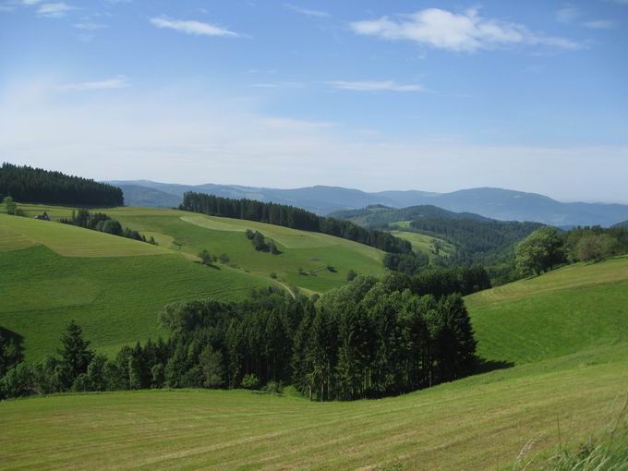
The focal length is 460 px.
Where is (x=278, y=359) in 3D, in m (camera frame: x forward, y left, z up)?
(76.31, 5.90, -20.62)

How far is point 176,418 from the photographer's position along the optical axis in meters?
36.0

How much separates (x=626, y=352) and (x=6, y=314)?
89.1 meters

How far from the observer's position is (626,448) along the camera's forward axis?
5.70 m

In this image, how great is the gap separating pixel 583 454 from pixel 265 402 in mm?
45330

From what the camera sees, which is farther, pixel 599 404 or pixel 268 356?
pixel 268 356

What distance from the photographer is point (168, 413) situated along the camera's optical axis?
128 ft

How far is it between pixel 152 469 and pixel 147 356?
51689 millimetres

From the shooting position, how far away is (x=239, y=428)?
99.8 ft

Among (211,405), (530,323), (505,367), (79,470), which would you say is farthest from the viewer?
(530,323)

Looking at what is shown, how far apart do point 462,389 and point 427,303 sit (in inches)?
1122

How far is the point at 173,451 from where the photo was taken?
25.0m

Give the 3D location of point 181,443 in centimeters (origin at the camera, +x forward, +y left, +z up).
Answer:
(2677, 771, -1212)

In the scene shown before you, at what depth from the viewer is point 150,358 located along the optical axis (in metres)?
69.8

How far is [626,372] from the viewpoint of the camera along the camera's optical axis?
89.8 feet

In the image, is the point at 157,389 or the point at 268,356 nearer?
the point at 157,389

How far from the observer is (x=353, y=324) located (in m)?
58.4

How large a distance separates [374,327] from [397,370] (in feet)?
20.6

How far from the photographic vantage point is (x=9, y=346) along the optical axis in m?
70.9

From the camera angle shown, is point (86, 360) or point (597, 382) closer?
point (597, 382)

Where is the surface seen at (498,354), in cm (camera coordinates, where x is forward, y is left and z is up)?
(5834, -2338, -1506)

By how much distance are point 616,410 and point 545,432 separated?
2.48 metres

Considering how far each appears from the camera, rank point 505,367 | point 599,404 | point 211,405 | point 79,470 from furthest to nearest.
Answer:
point 505,367, point 211,405, point 79,470, point 599,404
